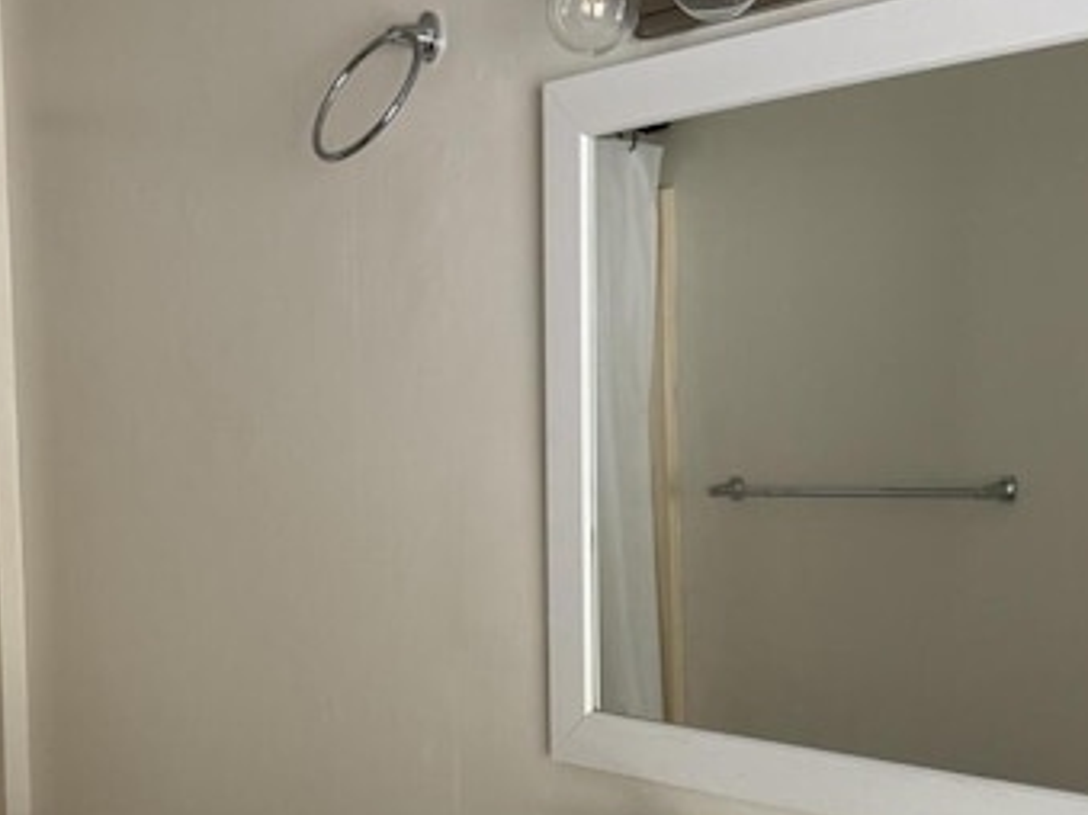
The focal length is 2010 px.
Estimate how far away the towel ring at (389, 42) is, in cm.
210.2
